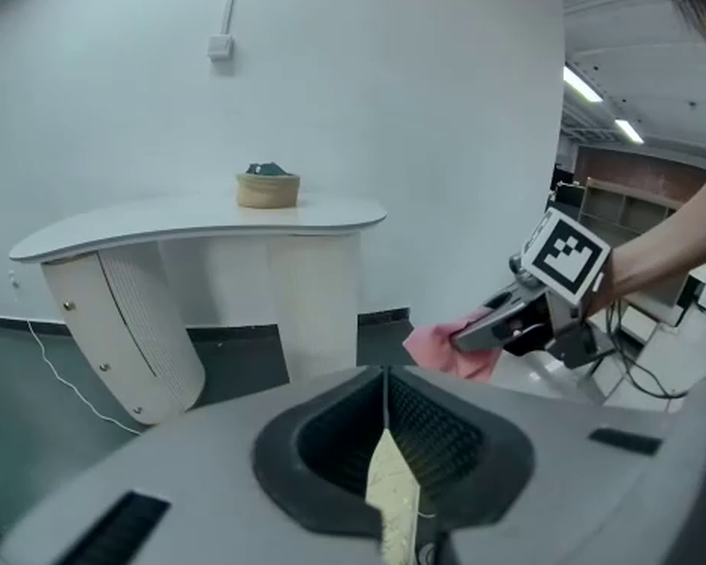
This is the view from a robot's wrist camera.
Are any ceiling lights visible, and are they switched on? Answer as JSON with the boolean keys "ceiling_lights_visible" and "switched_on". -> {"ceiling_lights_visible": true, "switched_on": true}
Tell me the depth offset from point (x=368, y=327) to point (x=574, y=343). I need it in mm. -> -1184
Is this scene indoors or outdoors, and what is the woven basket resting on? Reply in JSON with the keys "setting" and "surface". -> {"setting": "indoors", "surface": "a white desk with a curved top"}
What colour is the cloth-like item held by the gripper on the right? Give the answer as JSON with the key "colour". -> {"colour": "pink"}
